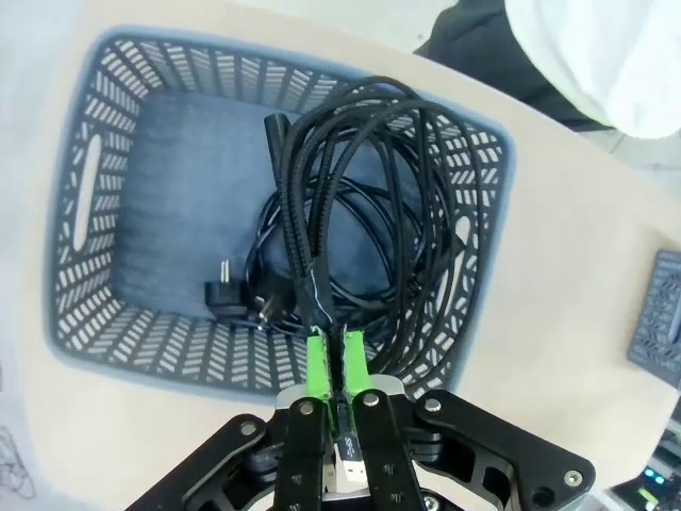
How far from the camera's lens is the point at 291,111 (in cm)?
32.9

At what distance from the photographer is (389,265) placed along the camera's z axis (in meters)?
0.368

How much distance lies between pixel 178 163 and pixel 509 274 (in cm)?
37.0

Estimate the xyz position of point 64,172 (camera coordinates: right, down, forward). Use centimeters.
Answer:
(-17.3, -5.5, 19.3)

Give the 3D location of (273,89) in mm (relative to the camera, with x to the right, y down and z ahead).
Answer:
(-52, -131, 274)

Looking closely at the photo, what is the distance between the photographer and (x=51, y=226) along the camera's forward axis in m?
0.193

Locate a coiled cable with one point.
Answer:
(367, 203)

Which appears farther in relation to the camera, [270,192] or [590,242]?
[590,242]

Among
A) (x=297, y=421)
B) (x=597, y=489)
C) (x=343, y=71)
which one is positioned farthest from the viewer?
(x=597, y=489)

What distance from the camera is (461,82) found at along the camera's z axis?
1.202 ft

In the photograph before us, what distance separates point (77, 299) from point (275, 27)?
0.964ft

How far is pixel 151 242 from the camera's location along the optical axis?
0.322 metres

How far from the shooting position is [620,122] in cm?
39.9

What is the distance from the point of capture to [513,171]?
25.9 cm

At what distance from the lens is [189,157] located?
31.7cm

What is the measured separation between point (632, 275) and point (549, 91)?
313 millimetres

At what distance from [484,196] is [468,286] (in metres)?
0.070

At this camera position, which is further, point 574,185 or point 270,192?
point 574,185
